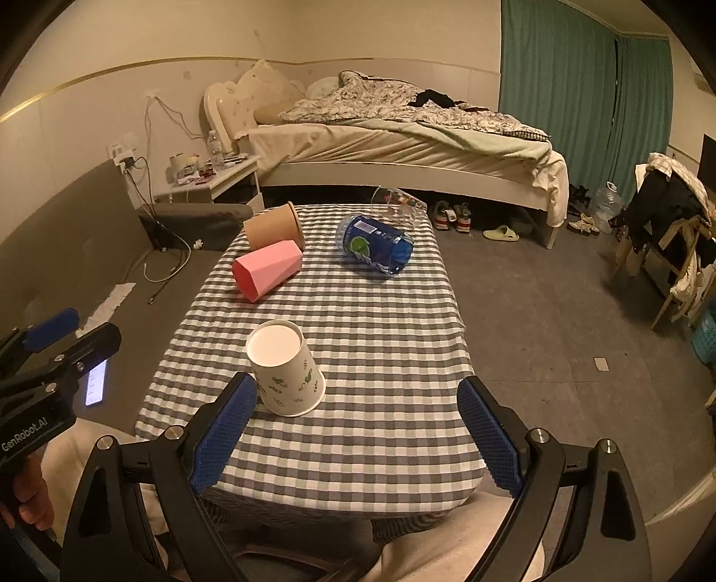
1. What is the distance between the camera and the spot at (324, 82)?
About 1563 millimetres
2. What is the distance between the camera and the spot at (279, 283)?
About 394 millimetres
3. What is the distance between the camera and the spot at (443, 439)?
About 235 millimetres
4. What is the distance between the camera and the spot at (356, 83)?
About 1498 millimetres
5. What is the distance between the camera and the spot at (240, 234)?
About 529 millimetres
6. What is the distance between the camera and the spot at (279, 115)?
About 1381 millimetres
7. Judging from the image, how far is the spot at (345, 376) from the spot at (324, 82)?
About 2139 millimetres
